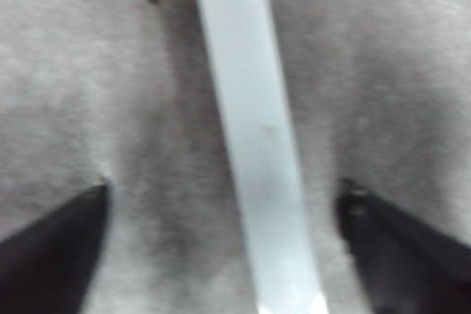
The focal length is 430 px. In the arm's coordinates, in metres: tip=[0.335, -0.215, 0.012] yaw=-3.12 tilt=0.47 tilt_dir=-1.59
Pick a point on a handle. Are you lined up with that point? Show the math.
Handle: pixel (242, 89)
Where the gripper would land: (224, 195)
Offset right in the picture ≈ 0.005 m
Offset up in the picture ≈ 0.029 m
Picture right, in the arm's axes = (cos(yaw), sin(yaw)) = (cos(-3.12), sin(-3.12)) = (-1.000, -0.022)
Picture up, in the arm's axes = (-sin(yaw), cos(yaw)) = (0.022, -1.000)
Move = offset right * picture right + offset up * picture up = 0.005 * (-1.000, -0.022) + 0.029 * (0.022, -1.000) = (-0.004, -0.029) m
New position = tip + move = (0.335, -0.215) + (-0.004, -0.029) = (0.331, -0.244) m
Length of the move = sqrt((-0.004)^2 + (-0.029)^2) = 0.029 m
Lined up (within 0.02 m)? 0.029 >= 0.02, so no
